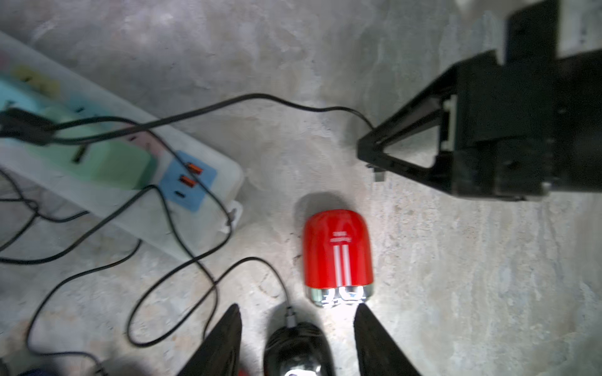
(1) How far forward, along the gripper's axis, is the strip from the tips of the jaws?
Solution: around 0.083 meters
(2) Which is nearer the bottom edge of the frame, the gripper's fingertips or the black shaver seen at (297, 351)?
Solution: the black shaver seen at (297, 351)
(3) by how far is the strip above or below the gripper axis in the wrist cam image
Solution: 0.022 meters up
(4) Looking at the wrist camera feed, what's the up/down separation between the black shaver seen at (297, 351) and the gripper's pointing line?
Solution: 0.082 meters down
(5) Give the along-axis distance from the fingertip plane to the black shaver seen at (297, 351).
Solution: around 0.027 meters
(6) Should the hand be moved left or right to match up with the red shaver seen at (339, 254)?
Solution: right
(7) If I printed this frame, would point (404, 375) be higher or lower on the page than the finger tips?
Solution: lower
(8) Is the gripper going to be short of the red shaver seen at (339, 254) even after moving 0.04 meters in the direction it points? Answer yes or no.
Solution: yes
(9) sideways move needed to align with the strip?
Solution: 0.055 meters left
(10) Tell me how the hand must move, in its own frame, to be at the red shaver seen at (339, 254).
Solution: 0.032 meters right, 0.024 meters down, 0.060 meters forward
